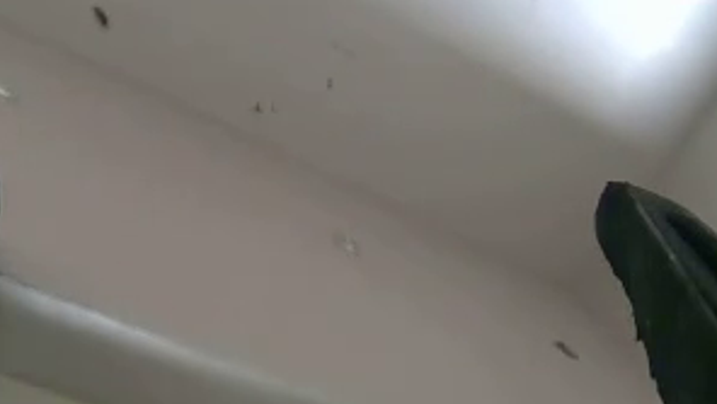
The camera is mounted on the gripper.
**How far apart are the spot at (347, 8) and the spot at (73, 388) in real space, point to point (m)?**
0.155 m

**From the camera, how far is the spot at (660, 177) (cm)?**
29.3 cm

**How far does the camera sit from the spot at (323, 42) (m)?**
0.251 m

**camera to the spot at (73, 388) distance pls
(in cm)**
13.7 cm

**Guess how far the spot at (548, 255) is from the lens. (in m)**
0.291 m

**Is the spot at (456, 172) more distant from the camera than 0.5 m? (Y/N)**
N

